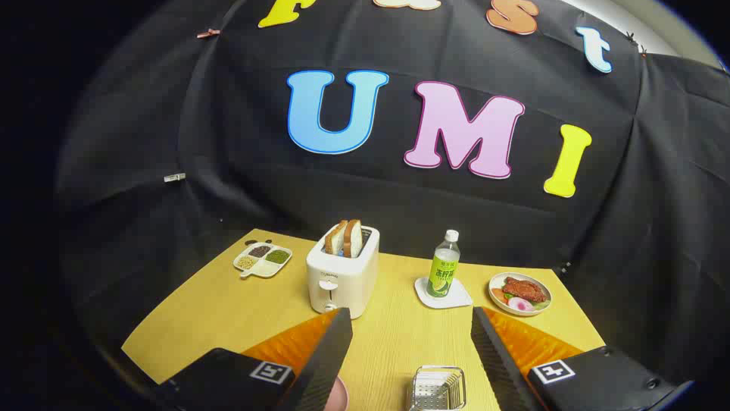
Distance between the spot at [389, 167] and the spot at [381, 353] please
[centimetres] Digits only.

60.7

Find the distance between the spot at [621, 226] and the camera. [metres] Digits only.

0.564

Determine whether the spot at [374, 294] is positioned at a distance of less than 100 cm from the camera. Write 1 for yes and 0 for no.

1

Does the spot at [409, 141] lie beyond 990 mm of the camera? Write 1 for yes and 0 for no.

0

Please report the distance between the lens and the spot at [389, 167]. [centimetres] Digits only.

78.7

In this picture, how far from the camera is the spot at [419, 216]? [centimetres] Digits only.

81.8

